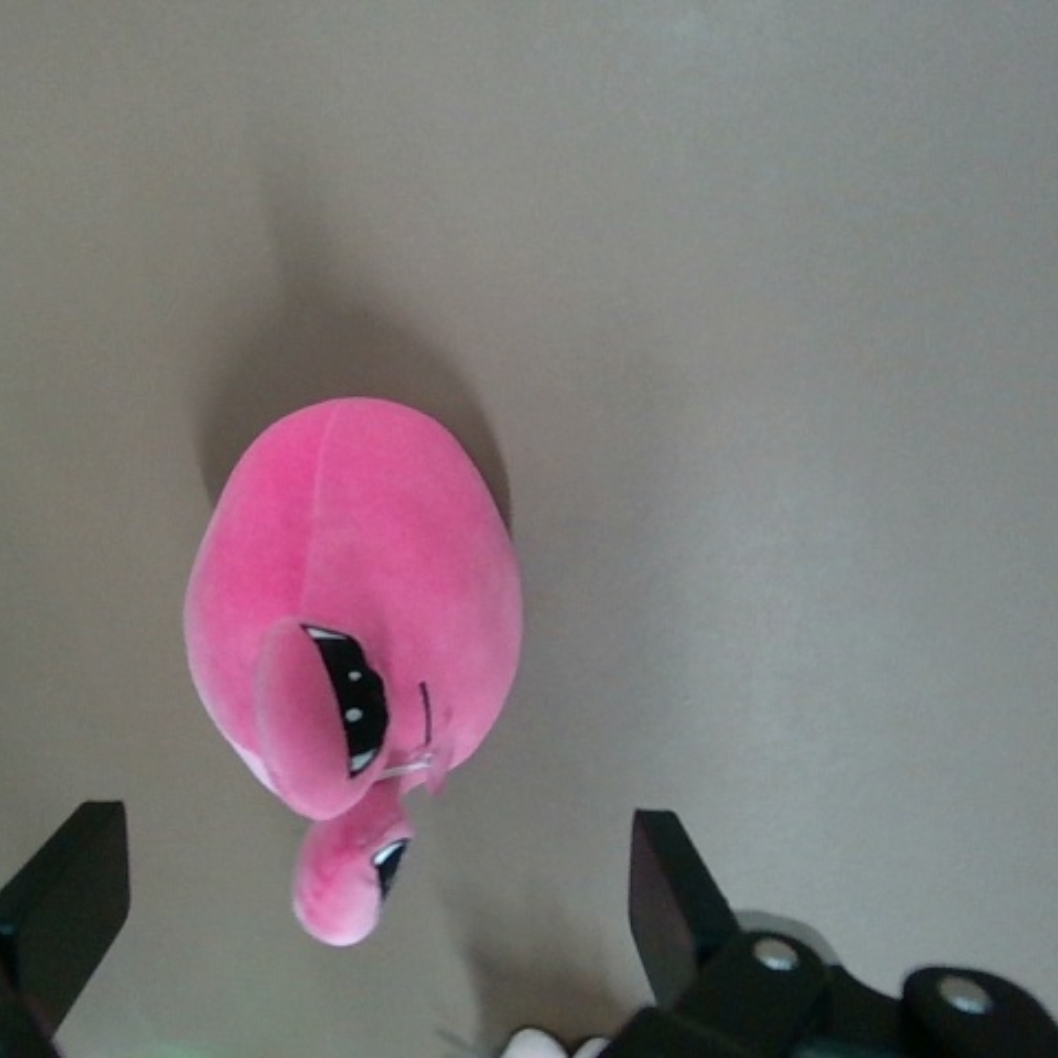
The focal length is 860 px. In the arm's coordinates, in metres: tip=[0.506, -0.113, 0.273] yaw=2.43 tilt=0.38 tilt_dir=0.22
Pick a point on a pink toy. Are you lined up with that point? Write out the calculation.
Pink toy: pixel (364, 574)
Spot straight below the gripper: (538, 463)
Gap right in the picture: about -0.047 m
Gap up in the picture: about -0.006 m
Picture right, in the arm's axes = (cos(yaw), sin(yaw)) = (cos(2.43), sin(2.43)) = (-0.757, 0.653)
Picture up, in the arm's axes = (-sin(yaw), cos(yaw)) = (-0.653, -0.757)
Move = gap right * picture right + gap up * picture up = -0.047 * (-0.757, 0.653) + (-0.006) * (-0.653, -0.757) = (0.039, -0.026) m
Target = tip + move = (0.506, -0.113) + (0.039, -0.026) = (0.545, -0.139) m
Distance to move = sqrt(0.039^2 + (-0.026)^2) = 0.047 m
Lined up (within 0.02 m)? 0.047 >= 0.02, so no
